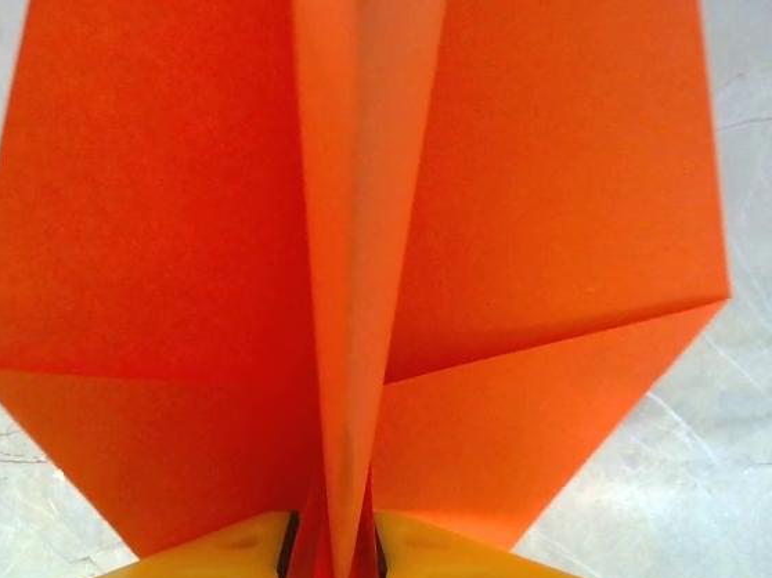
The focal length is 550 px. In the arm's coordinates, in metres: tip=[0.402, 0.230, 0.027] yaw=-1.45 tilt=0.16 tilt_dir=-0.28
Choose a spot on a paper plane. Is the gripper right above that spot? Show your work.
Paper plane: at (163, 208)
Going straight down, the gripper lands at: (331, 538)
Gap right in the image ~ -0.025 m
Gap up in the image ~ 0.055 m
Image right, in the arm's axes = (cos(yaw), sin(yaw)) = (cos(-1.45), sin(-1.45)) = (0.121, -0.993)
Image up, in the arm's axes = (-sin(yaw), cos(yaw)) = (0.993, 0.121)
Move = gap right * image right + gap up * image up = -0.025 * (0.121, -0.993) + 0.055 * (0.993, 0.121) = (0.052, 0.031) m
Target = tip + move = (0.402, 0.230) + (0.052, 0.031) = (0.454, 0.261) m
Distance to move = sqrt(0.052**2 + 0.031**2) = 0.061 m
Lined up (within 0.02 m)? 0.061 >= 0.02, so no
